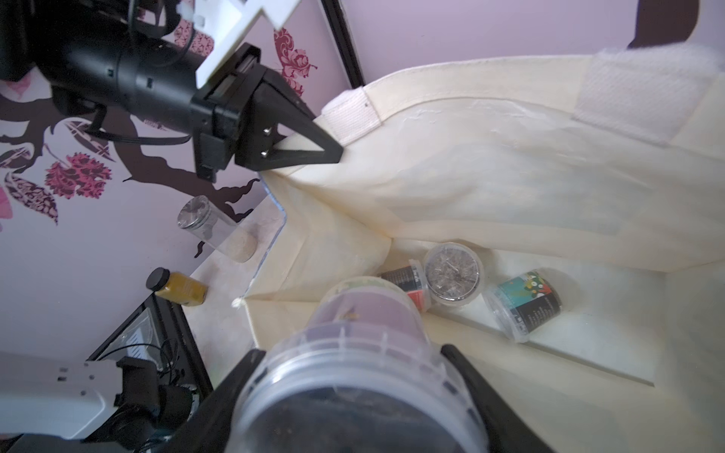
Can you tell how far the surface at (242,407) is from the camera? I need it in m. Its depth is about 0.067 meters.
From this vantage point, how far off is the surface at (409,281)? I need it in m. Maybe 0.347 meters.
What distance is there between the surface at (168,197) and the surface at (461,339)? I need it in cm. About 65.5 centimeters.
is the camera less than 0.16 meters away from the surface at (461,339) No.
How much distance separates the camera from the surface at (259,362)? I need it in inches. Approximately 3.1 inches.
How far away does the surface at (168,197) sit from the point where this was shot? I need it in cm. 58.7 centimeters, roughly.
